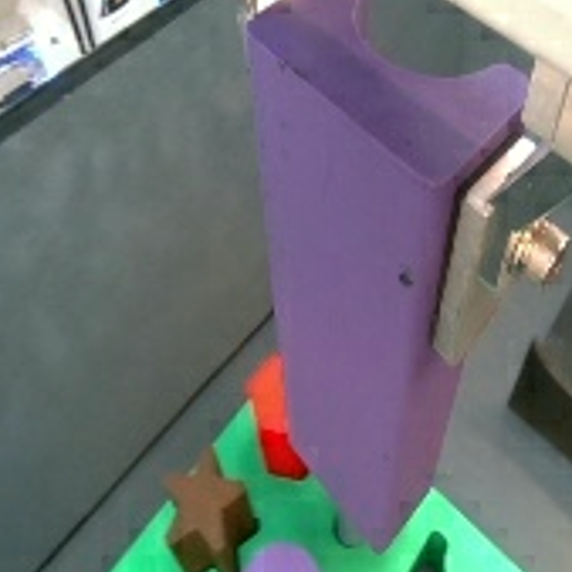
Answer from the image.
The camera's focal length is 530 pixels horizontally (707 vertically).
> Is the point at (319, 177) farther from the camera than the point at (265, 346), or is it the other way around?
the point at (265, 346)
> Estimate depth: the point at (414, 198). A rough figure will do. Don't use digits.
eleven centimetres
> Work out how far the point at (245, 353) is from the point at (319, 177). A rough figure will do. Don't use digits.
thirty-seven centimetres
